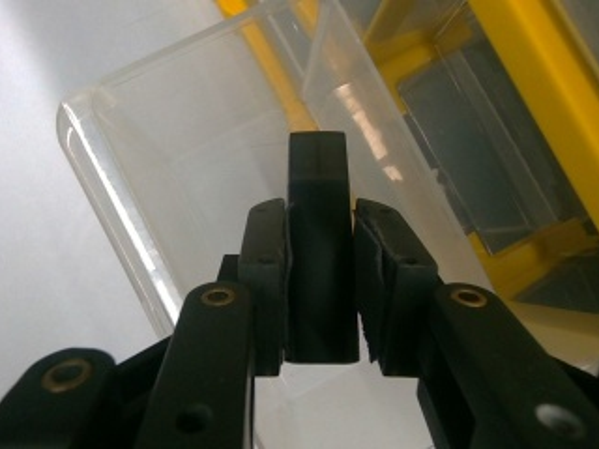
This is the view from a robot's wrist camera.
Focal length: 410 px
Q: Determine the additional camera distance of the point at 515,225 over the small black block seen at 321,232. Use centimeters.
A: 10.3 cm
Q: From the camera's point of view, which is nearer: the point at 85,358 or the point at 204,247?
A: the point at 85,358
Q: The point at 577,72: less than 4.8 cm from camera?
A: no
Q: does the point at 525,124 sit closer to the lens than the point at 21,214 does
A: yes
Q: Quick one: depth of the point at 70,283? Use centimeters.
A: 27.3 cm
